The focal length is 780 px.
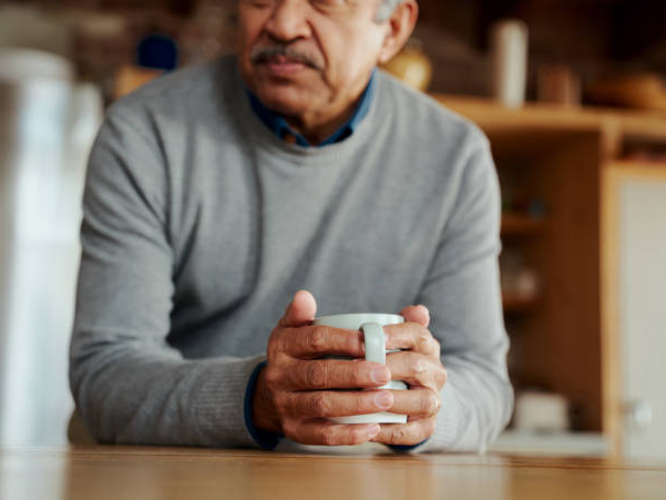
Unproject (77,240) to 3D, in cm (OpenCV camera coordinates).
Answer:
(-85, -3, 259)

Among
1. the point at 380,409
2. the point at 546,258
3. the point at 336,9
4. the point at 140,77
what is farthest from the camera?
the point at 546,258

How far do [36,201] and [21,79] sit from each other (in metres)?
0.42

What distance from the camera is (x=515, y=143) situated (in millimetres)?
3052

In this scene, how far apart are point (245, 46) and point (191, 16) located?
208 centimetres

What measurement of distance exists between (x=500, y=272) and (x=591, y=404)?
26.0 inches

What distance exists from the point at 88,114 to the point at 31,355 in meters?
0.83

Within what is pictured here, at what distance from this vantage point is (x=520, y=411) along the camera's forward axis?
8.96 feet

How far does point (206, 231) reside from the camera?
117cm

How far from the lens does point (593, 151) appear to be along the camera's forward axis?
2800mm

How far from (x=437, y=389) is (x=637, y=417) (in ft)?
6.84

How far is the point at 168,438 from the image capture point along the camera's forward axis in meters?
0.90

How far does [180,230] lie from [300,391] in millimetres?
471

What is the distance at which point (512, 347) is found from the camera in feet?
10.7

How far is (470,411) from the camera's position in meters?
0.99

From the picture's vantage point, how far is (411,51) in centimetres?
280

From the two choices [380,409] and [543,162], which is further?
[543,162]

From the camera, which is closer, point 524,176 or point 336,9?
point 336,9

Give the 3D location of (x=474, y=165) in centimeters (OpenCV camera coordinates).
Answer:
(23, -14, 127)

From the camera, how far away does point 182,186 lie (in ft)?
3.85

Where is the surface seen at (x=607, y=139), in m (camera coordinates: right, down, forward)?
(0.98, -0.40, 2.77)

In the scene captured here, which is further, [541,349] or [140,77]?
[541,349]

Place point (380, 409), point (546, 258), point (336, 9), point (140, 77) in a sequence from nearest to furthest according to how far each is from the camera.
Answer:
point (380, 409) → point (336, 9) → point (140, 77) → point (546, 258)
